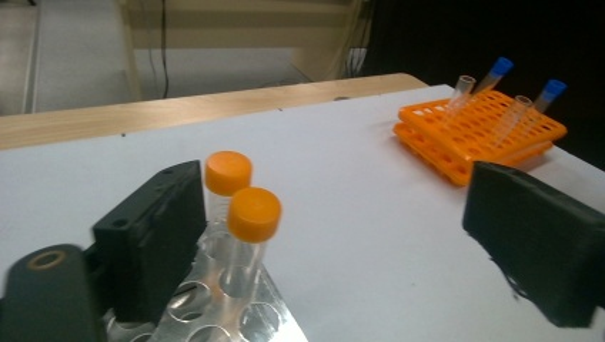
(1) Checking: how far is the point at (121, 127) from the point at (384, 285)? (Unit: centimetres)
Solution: 34.5 centimetres
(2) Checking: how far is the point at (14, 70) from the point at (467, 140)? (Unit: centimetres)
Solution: 223.3 centimetres
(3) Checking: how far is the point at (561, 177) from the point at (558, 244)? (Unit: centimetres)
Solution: 47.8 centimetres
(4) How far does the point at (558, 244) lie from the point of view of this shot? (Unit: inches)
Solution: Its depth is about 2.6 inches.
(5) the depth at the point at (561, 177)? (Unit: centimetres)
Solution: Approximately 43.1 centimetres.
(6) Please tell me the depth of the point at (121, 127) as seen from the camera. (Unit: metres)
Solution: Roughly 0.376 metres.
